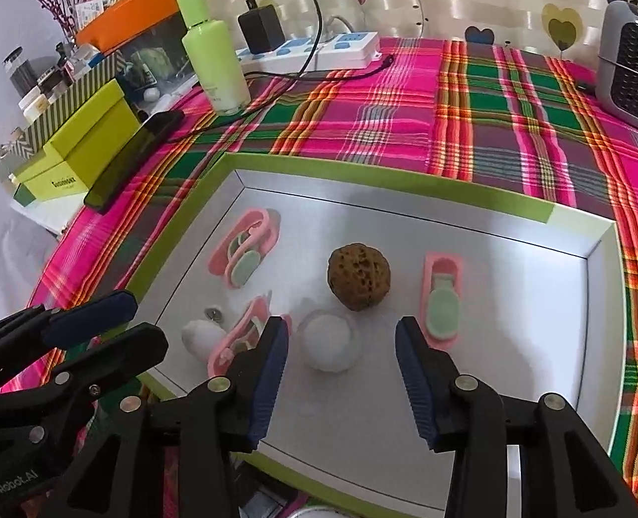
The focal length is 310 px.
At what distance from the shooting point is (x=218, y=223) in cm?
20.8

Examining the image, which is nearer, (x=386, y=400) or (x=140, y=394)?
(x=386, y=400)

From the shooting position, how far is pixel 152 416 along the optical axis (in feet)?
0.22

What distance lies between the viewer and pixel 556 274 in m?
0.13

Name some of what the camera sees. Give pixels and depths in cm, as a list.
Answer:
- small round white jar (329, 345): 12.8 cm
- small metal pin (213, 313): 16.5 cm
- white tray (516, 362): 11.3 cm
- green bottle (213, 60): 25.2 cm
- brown sponge ball (359, 277): 13.3 cm
- pink clip (442, 302): 11.8 cm

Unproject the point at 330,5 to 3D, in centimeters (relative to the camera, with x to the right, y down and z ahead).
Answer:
(1.0, -41.1, 37.2)

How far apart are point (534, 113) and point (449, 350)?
227 mm

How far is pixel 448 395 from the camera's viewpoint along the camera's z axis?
0.07 m

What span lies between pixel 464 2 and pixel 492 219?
14.73 inches

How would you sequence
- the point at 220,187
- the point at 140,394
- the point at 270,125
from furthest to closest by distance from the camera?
the point at 270,125, the point at 220,187, the point at 140,394

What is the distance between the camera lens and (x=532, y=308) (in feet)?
0.40

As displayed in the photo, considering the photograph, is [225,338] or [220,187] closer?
[225,338]

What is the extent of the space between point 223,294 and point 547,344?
0.580ft

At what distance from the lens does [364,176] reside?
0.16m

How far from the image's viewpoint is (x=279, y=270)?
0.17 metres

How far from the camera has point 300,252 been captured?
0.581ft

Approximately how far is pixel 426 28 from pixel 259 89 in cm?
26.4

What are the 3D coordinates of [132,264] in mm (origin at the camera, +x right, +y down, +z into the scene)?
(-152, 5, 217)
